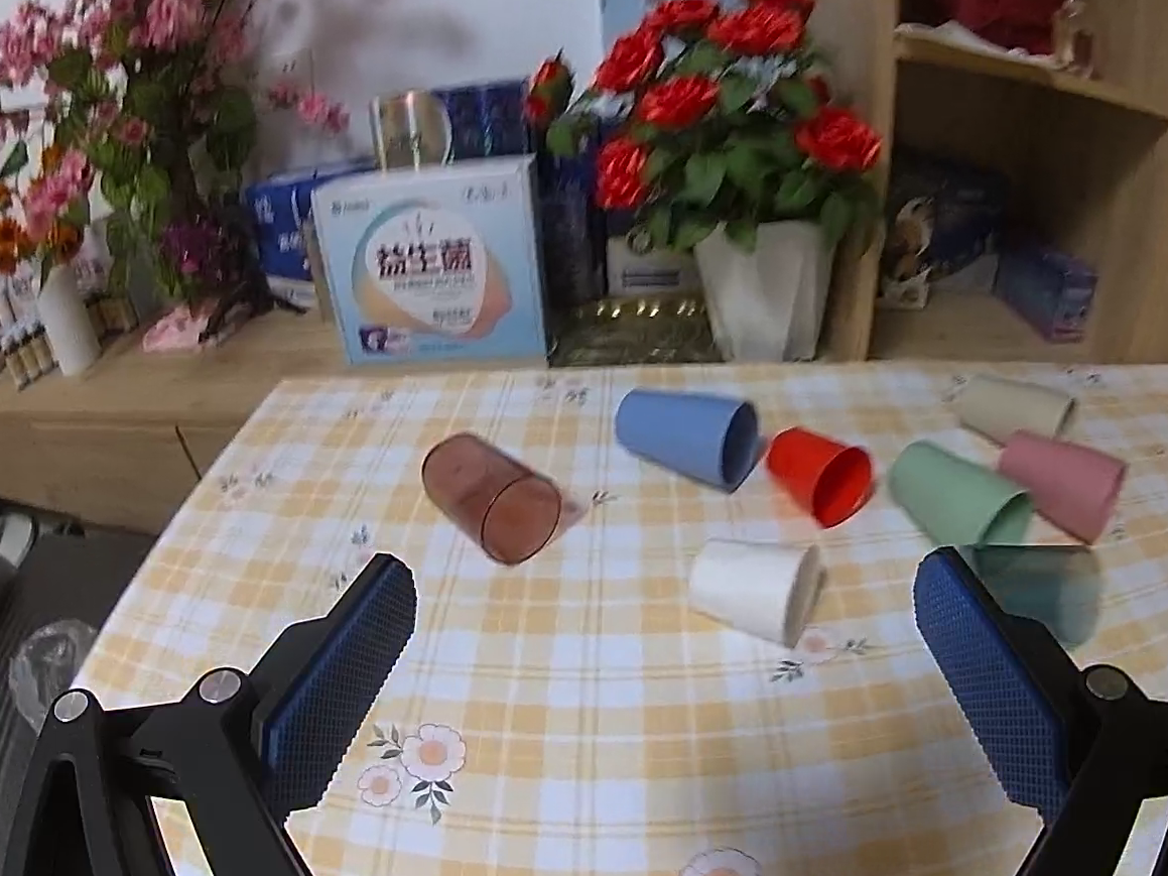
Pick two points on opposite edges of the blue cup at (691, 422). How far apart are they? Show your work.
Physical size: about 6.4 cm
Edges: (676, 472), (700, 394)
Apparent size = sqrt((700 - 676)^2 + (472 - 394)^2) = 82 px
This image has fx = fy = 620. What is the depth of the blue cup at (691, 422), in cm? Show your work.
Distance = focal length * physical size / apparent size = 620 * 6.4 / 82 = 48.4 cm
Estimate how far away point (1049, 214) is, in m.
0.828
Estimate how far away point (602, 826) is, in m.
0.255
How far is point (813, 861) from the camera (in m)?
0.232
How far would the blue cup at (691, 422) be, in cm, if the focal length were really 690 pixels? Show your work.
Distance = focal length * physical size / apparent size = 690 * 6.4 / 82 = 53.9 cm
